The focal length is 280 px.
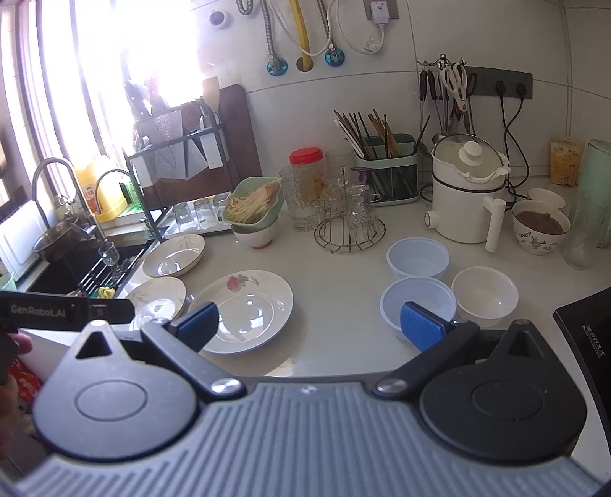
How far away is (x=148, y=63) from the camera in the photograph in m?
0.65

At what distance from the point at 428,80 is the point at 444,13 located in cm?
23.6

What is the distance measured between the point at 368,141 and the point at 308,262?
1.126 feet

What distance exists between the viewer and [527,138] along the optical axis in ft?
2.26

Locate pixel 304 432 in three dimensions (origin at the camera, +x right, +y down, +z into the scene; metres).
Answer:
(-0.001, 0.035, 0.042)

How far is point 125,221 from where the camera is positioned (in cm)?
97.3

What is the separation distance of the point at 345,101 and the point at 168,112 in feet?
1.53

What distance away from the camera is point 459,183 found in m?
0.49

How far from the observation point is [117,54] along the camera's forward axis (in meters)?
0.66

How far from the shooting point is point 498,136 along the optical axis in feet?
2.31

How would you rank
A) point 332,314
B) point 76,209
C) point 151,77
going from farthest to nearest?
point 76,209, point 151,77, point 332,314

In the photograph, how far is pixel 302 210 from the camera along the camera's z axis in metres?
0.68

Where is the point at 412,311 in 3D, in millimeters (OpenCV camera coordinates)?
(46, 34, 116)

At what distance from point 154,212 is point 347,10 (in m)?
0.88

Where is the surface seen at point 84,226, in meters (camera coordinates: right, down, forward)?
(-0.840, -0.029, 0.810)

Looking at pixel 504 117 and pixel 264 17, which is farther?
pixel 504 117

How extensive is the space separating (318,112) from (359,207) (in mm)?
329

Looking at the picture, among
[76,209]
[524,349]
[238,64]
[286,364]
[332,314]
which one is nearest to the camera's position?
[524,349]

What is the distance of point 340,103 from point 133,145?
0.58 meters

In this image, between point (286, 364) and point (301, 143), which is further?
point (301, 143)

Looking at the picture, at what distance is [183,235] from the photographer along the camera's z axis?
73.7 cm

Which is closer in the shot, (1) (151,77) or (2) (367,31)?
(1) (151,77)

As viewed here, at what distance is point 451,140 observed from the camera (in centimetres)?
55.9
